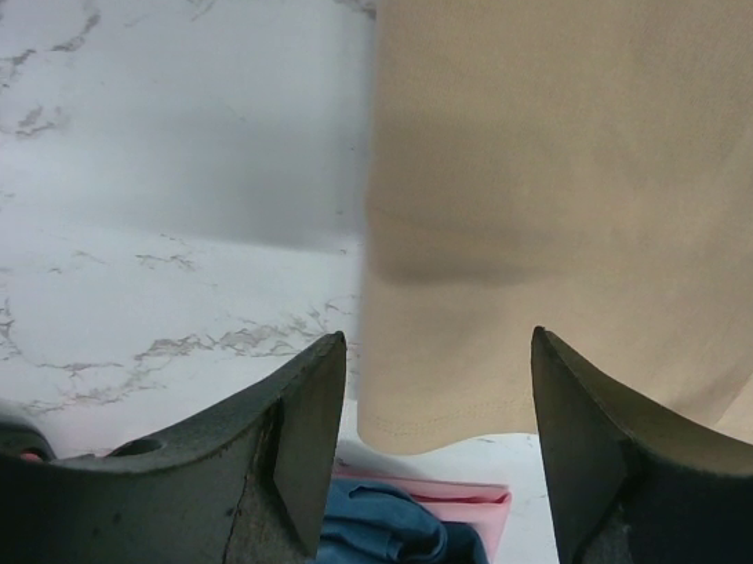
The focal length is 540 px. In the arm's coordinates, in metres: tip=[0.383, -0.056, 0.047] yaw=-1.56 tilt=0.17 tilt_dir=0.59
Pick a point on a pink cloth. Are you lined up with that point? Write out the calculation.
Pink cloth: pixel (448, 499)
Spot straight below the gripper: (446, 258)
Offset right in the image ≈ 0.002 m
Offset up in the image ≈ -0.158 m
Image right, in the arm's axes = (cos(yaw), sin(yaw)) = (cos(-1.56), sin(-1.56)) = (0.011, -1.000)
Image up, in the arm's axes = (-sin(yaw), cos(yaw)) = (1.000, 0.011)
Move = offset right * image right + offset up * image up = 0.002 * (0.011, -1.000) + (-0.158) * (1.000, 0.011) = (-0.158, -0.004) m
Target = tip + move = (0.383, -0.056) + (-0.158, -0.004) = (0.225, -0.060) m
Length of the move = sqrt((-0.158)^2 + (-0.004)^2) = 0.158 m
Lined up (within 0.02 m)? 0.158 >= 0.02, so no
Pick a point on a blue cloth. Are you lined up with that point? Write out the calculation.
Blue cloth: pixel (393, 555)
Spot straight below the gripper: (446, 258)
Offset right in the image ≈ -0.023 m
Offset up in the image ≈ -0.165 m
Image right, in the arm's axes = (cos(yaw), sin(yaw)) = (cos(-1.56), sin(-1.56)) = (0.011, -1.000)
Image up, in the arm's axes = (-sin(yaw), cos(yaw)) = (1.000, 0.011)
Move = offset right * image right + offset up * image up = -0.023 * (0.011, -1.000) + (-0.165) * (1.000, 0.011) = (-0.165, 0.021) m
Target = tip + move = (0.383, -0.056) + (-0.165, 0.021) = (0.218, -0.035) m
Length of the move = sqrt((-0.165)^2 + 0.021^2) = 0.166 m
Lined up (within 0.02 m)? 0.166 >= 0.02, so no
